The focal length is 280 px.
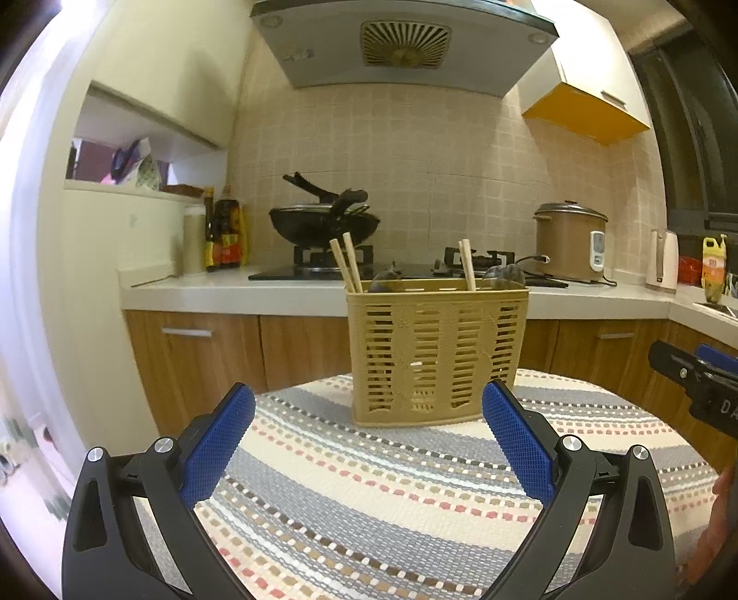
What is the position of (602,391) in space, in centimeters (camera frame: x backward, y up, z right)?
(-28.5, -12.1, 32.9)

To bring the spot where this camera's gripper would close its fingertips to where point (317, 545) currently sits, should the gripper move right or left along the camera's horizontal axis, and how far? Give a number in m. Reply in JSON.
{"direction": "left", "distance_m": 0.035}

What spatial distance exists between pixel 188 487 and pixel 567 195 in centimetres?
138.8

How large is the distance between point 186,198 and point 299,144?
48.2 centimetres

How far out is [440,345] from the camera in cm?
25.9

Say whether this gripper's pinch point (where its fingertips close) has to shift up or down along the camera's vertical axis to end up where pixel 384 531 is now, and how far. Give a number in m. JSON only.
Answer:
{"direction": "down", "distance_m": 0.126}

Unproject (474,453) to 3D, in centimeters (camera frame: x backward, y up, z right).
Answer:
(-23.1, -14.0, 10.1)

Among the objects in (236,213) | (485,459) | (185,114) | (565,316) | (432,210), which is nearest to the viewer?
(485,459)

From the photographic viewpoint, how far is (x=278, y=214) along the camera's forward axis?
668mm

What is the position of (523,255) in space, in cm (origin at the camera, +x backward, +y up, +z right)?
(-102.0, 20.3, 62.7)

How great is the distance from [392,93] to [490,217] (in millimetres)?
638

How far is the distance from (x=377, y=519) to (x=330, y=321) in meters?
0.361

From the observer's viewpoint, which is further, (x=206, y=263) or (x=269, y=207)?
(x=269, y=207)

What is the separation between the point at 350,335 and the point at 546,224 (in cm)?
82.1

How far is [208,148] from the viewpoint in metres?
0.882

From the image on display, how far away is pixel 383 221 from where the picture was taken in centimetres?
101.8

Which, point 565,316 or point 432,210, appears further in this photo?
point 432,210

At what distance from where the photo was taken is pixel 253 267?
2.966ft

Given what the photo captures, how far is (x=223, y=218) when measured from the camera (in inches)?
33.34

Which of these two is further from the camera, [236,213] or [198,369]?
[236,213]

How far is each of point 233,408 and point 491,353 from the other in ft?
0.810

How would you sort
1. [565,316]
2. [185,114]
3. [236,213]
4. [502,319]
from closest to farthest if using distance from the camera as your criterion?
[502,319], [565,316], [185,114], [236,213]

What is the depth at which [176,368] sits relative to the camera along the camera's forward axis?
53.6 centimetres

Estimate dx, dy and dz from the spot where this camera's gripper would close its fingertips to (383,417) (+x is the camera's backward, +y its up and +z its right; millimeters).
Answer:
(-150, -82, 16)

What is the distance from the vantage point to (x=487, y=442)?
242 millimetres

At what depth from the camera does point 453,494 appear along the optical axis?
0.185 metres

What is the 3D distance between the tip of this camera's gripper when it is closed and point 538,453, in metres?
0.084
